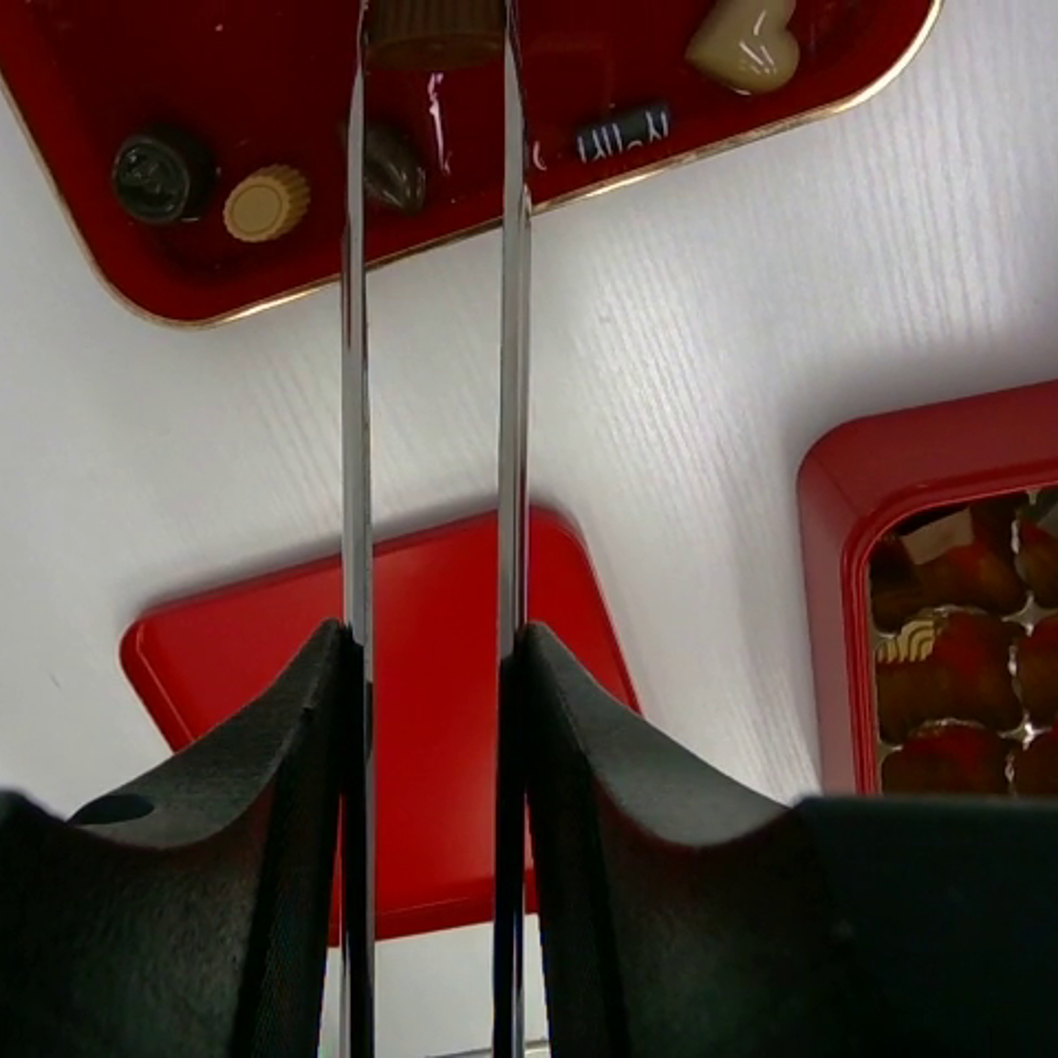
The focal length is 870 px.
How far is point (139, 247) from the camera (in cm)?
26.3
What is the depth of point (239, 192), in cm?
24.2
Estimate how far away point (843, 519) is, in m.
0.24
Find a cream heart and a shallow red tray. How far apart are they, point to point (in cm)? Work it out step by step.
Cream heart: pixel (743, 45), depth ~ 21.9 cm
Shallow red tray: pixel (199, 655), depth ~ 34.1 cm
Gap across the image ~ 24.6 cm
Depth gap = 34.1 - 21.9 = 12.2 cm
Total distance = sqrt(gap across the image**2 + depth gap**2) = sqrt(24.6**2 + 12.2**2) = 27.5 cm
